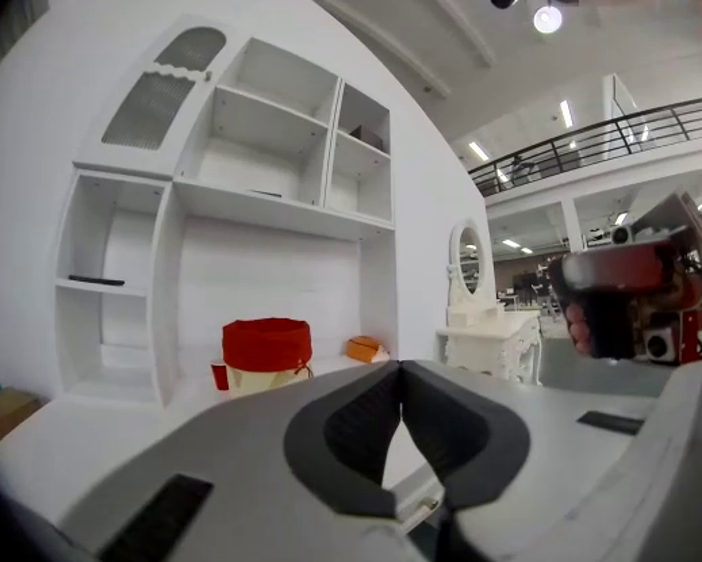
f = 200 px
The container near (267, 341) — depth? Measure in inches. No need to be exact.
About 13 in.
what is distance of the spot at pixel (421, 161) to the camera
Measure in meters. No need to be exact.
Maybe 1.14 m.
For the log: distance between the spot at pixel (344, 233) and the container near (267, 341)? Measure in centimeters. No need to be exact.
About 50 cm, straight-line.
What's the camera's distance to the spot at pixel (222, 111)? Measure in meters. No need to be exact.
Somewhere near 0.46 m.
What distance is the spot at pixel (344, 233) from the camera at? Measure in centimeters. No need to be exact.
73 cm or so.
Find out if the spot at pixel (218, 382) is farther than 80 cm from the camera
nope
